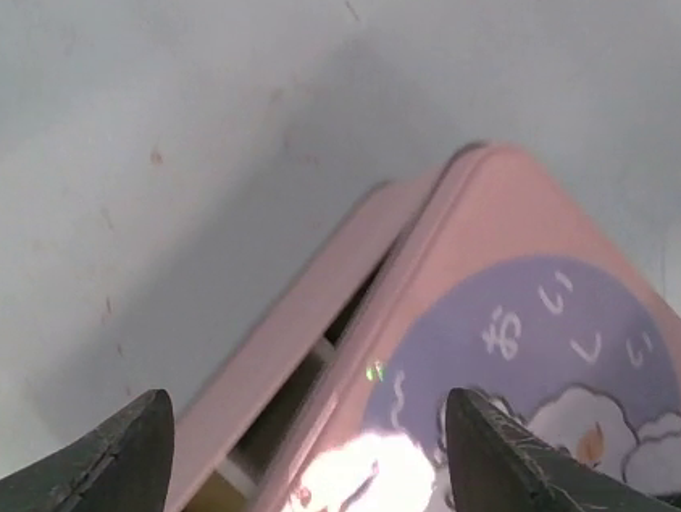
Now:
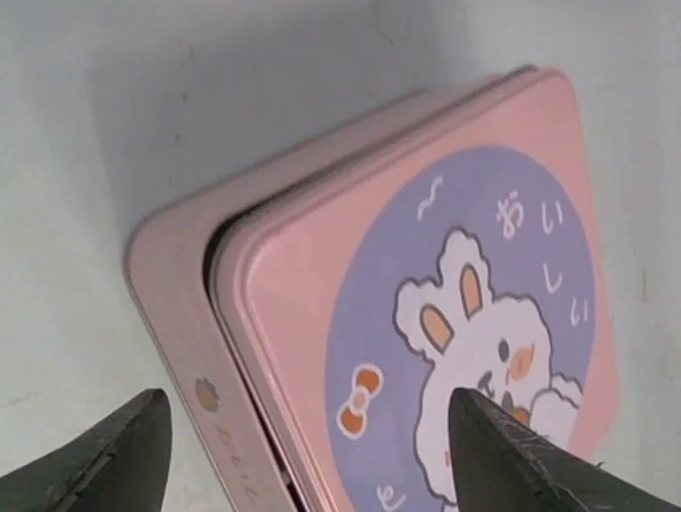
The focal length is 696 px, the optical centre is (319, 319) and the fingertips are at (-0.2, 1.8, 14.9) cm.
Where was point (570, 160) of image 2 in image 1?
[549, 222]
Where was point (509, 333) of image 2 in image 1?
[562, 436]
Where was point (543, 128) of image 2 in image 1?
[495, 225]
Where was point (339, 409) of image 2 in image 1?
out of view
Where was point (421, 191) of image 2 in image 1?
[386, 400]
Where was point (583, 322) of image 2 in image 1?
[649, 353]
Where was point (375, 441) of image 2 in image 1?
out of view
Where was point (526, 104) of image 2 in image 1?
[462, 222]
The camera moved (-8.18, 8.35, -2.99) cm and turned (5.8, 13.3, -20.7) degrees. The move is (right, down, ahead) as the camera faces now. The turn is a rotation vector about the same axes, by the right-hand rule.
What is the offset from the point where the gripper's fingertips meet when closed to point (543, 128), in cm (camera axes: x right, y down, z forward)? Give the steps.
Match in image 1: (495, 225)
Lens distortion: small
Corrected for the turn = (495, 225) rotated by (-5.8, -13.3, 20.7) degrees = (341, 334)
Parallax in y = 334 - 128 = 206 px
Pixels from centre = 334 - 319 = 15 px
Depth = (focal length · move down - pixels from centre · move ahead) / parallax = (696 · 8.35 - 15 · (-2.99)) / 206 = (5811.6 - (-44.85)) / 206 = 5856.45 / 206 = 28.4 cm
Right of the camera = (x - centre x) · depth / focal length = (543 - 319) · 28.4 / 696 = 9.1 cm
Down from the camera = (y - centre y) · depth / focal length = (128 - 319) · 28.4 / 696 = -7.8 cm
From the fingertips = (right, down, depth) - fingertips = (9.1, -7.8, 28.4) - (-0.2, 1.8, 14.9) = (9.3, -9.6, 13.5) cm
Between the fingers? no
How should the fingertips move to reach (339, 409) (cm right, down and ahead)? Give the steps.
Match in image 1: out of view, so can't triangulate
Depth ≈ 22.9 cm
Right of the camera = (x - centre x) · depth / focal length = (339 - 319) · 22.9 / 696 = 0.7 cm
Down from the camera = (y - centre y) · depth / focal length = (409 - 319) · 22.9 / 696 = 3.0 cm
From the fingertips = (right, down, depth) - fingertips = (0.7, 3.0, 22.9) - (-0.2, 1.8, 14.9) = (0.9, 1.2, 8.0) cm
Between the fingers? no
